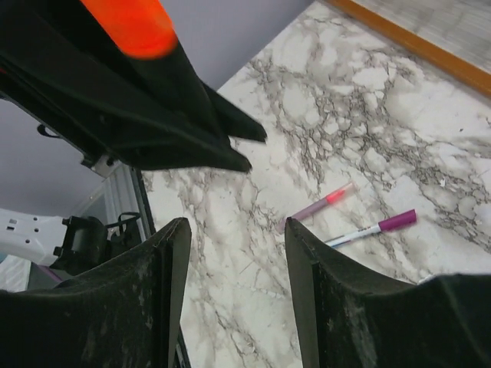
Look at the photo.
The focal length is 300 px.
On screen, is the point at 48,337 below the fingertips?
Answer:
Yes.
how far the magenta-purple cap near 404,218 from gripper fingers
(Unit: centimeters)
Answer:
25.9 centimeters.
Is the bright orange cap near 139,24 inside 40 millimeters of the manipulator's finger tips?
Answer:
No.
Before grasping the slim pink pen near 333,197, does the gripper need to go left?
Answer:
No.
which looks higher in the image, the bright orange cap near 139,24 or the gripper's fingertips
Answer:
The bright orange cap near 139,24.
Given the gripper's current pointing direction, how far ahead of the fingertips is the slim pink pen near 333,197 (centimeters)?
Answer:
16.2 centimeters.
